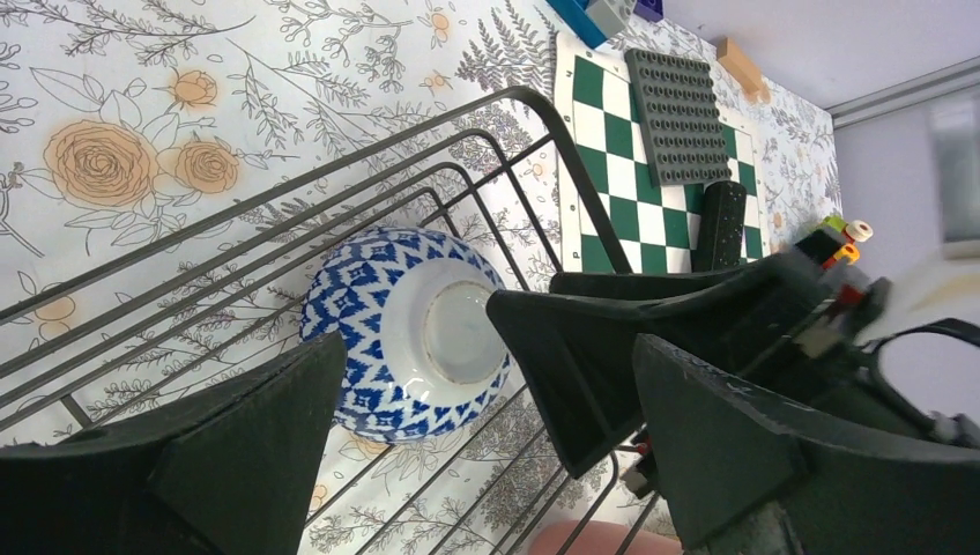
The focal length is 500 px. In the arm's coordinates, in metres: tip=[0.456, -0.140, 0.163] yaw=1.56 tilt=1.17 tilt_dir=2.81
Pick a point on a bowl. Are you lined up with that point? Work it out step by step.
Bowl: at (406, 328)
Spot straight below the gripper: (382, 354)
Gap right in the image: about 0.009 m
Gap up in the image: about 0.011 m
Image right, in the arm's axes = (cos(yaw), sin(yaw)) = (cos(1.56), sin(1.56)) = (0.011, 1.000)
Image up, in the arm's axes = (-sin(yaw), cos(yaw)) = (-1.000, 0.011)
Move = gap right * image right + gap up * image up = 0.009 * (0.011, 1.000) + 0.011 * (-1.000, 0.011) = (-0.011, 0.009) m
New position = tip + move = (0.456, -0.140) + (-0.011, 0.009) = (0.445, -0.131) m
Distance to move = sqrt((-0.011)^2 + 0.009^2) = 0.014 m
Lined up (within 0.02 m)? 0.014 < 0.02, so yes
